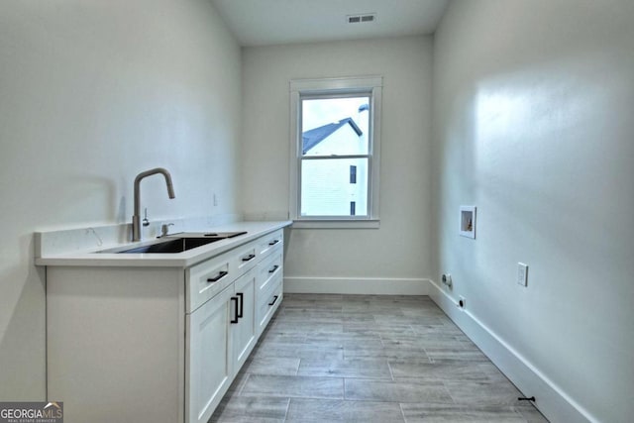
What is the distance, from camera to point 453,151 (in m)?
2.61

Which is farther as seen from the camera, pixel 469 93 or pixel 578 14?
pixel 469 93

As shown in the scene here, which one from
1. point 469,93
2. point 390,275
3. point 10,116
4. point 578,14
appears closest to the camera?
point 10,116

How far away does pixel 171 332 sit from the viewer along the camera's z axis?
107 cm

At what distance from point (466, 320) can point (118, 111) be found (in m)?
2.78

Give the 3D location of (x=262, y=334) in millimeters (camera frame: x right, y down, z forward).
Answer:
(-435, 971, 2258)

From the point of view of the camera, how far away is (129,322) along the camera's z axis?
1.08 meters

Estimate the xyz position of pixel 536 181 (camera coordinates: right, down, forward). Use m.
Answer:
(1.16, -0.16, 1.51)

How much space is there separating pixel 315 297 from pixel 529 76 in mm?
2636

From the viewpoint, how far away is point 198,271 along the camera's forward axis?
1154mm

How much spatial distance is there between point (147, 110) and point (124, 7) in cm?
53

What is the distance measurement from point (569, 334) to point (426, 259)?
6.43ft

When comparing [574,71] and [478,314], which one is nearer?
[574,71]

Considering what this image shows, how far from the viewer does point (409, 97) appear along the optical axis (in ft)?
10.6

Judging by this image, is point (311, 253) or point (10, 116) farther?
point (311, 253)

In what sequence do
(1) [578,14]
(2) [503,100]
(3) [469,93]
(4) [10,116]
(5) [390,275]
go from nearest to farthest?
(4) [10,116], (1) [578,14], (2) [503,100], (3) [469,93], (5) [390,275]

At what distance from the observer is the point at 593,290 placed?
1.17 m

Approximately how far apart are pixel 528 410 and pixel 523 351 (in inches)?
11.4

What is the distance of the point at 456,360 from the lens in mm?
1935

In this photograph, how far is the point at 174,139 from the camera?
2.06 metres

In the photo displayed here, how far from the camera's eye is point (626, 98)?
3.43 feet

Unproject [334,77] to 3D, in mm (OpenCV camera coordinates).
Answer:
(199, -1532, 3271)

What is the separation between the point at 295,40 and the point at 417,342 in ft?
10.7
